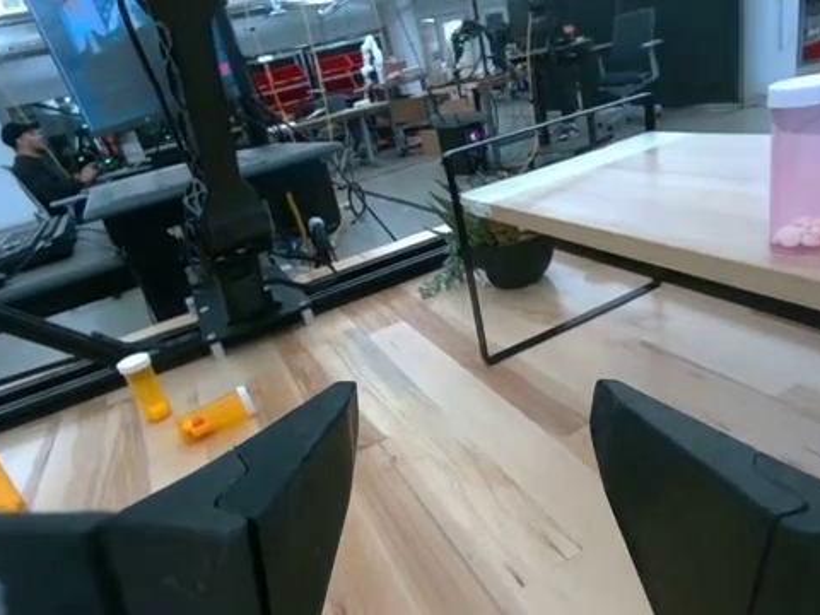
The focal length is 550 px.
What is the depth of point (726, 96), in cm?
497.5
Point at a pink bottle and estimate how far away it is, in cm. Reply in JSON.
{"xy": [812, 99], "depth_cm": 18.9}
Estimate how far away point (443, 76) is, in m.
4.233
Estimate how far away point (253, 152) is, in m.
1.151
